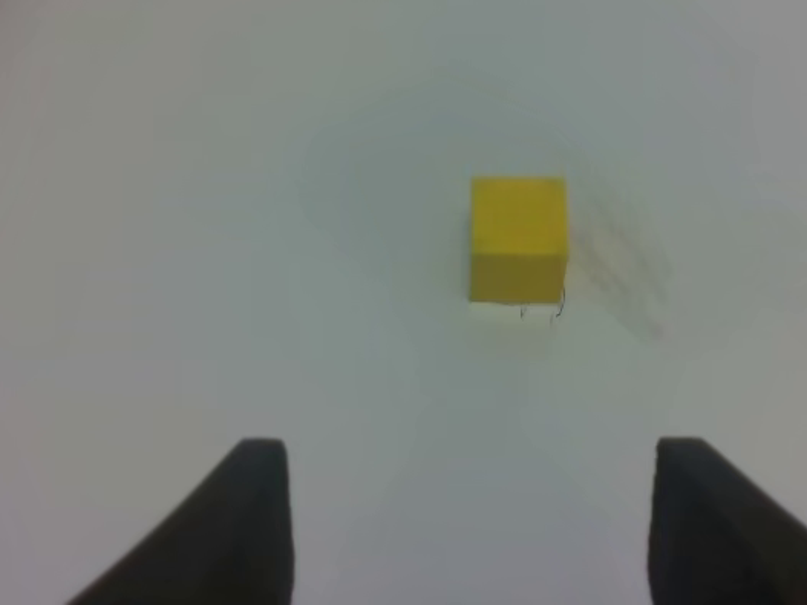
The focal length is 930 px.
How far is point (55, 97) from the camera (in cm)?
47.0
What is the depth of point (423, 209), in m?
0.429
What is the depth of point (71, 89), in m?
0.472
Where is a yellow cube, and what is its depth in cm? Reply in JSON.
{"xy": [519, 244], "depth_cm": 37.4}
